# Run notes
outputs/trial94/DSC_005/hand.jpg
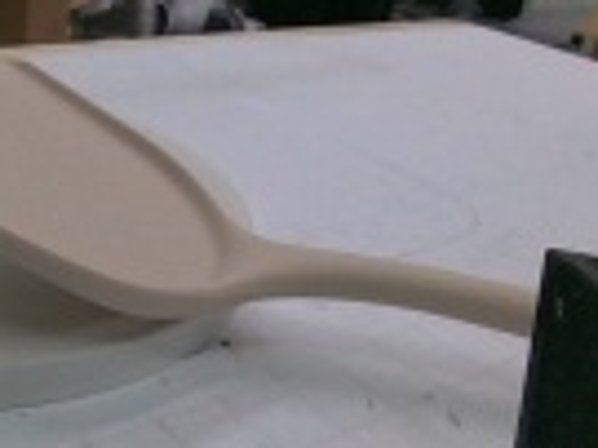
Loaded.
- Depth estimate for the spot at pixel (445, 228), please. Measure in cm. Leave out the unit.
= 36.7
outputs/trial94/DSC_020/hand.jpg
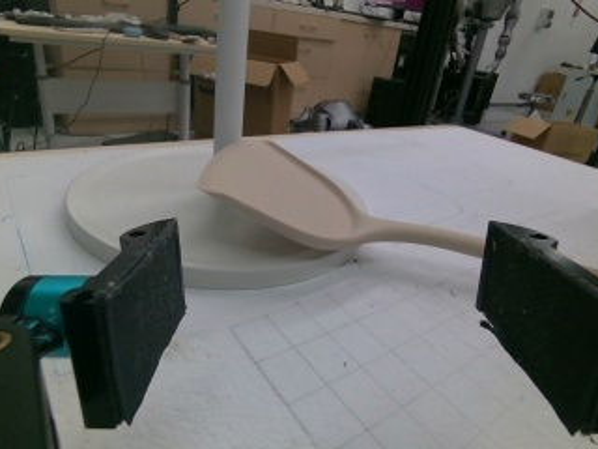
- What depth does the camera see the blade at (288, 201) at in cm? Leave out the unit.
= 24.0
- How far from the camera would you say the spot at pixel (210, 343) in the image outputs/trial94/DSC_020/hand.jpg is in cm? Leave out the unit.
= 17.9
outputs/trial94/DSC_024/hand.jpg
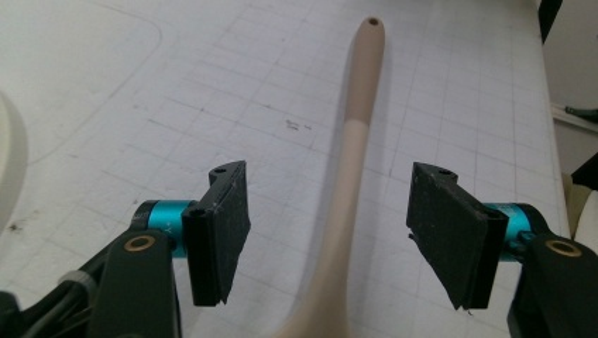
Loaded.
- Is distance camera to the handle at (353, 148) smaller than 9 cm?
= no
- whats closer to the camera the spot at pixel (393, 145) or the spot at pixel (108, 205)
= spot at pixel (108, 205)
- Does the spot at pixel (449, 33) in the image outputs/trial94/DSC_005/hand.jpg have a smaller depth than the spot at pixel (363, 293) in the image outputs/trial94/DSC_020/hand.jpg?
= no
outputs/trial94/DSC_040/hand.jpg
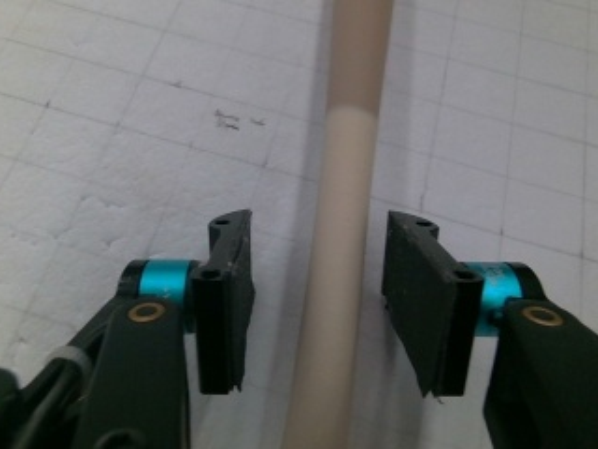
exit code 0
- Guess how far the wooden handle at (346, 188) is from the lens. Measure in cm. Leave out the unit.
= 9.1
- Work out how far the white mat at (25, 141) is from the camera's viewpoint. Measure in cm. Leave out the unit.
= 12.0
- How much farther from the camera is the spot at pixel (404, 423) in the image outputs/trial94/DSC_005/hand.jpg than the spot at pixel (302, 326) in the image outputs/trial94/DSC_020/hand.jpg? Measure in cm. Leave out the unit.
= 4.8
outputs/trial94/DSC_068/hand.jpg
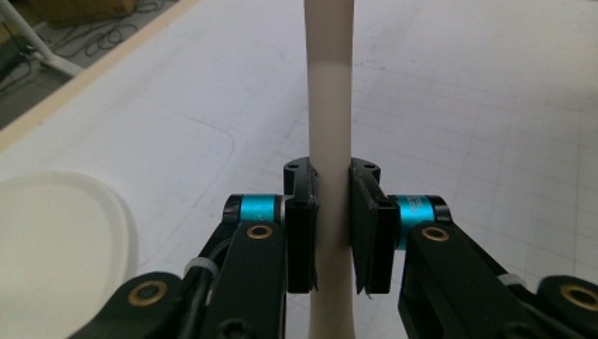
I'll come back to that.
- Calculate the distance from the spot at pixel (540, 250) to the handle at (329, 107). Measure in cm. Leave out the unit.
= 18.9
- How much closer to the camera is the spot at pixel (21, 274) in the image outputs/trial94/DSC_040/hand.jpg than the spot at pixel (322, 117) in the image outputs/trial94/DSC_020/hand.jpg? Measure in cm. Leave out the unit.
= 250.6
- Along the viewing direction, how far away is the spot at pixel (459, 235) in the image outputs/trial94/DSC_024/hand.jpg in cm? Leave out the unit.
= 7.5
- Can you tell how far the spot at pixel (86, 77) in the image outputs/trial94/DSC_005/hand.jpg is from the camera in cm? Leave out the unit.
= 44.8
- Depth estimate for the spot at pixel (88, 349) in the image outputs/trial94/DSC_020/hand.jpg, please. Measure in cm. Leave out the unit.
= 6.4
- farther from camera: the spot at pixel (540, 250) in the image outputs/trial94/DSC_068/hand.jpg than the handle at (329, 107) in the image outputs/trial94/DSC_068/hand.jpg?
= yes
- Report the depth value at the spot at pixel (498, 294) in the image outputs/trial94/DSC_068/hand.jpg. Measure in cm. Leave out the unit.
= 5.2
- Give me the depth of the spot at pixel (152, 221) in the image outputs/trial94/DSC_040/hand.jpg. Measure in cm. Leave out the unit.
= 11.5
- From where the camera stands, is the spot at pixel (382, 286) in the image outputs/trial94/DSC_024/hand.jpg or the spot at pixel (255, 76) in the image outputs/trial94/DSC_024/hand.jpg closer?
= spot at pixel (382, 286) in the image outputs/trial94/DSC_024/hand.jpg
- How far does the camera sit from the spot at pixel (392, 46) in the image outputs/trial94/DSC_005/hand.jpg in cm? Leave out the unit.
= 62.4
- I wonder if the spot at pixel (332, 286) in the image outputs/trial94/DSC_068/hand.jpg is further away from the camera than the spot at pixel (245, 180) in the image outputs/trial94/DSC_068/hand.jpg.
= no
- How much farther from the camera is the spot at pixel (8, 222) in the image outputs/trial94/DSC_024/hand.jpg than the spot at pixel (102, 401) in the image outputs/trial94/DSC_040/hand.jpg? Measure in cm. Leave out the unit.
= 9.4
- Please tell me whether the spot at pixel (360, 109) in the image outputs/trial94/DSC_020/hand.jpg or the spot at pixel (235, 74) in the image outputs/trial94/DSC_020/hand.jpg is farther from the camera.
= spot at pixel (360, 109) in the image outputs/trial94/DSC_020/hand.jpg
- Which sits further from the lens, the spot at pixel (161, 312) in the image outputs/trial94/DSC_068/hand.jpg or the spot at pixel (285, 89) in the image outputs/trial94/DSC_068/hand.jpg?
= spot at pixel (285, 89) in the image outputs/trial94/DSC_068/hand.jpg
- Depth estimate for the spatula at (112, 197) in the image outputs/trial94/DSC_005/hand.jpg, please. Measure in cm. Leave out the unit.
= 24.5
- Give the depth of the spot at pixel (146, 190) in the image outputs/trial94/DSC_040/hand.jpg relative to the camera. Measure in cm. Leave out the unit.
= 11.8
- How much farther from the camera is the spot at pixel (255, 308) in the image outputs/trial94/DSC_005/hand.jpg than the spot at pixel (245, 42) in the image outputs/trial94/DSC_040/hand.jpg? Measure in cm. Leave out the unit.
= 14.3
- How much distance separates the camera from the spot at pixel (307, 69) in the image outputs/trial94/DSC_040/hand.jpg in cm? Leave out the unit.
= 13.6
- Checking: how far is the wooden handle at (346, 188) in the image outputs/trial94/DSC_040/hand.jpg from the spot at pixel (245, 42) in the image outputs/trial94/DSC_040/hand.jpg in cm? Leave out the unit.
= 7.7
